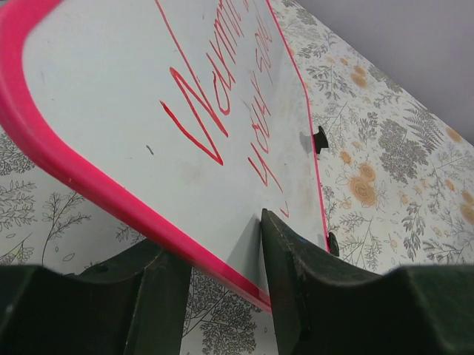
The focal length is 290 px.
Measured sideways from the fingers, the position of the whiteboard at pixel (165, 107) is 22 millimetres to the left.
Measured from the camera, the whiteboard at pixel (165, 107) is 103 millimetres away.
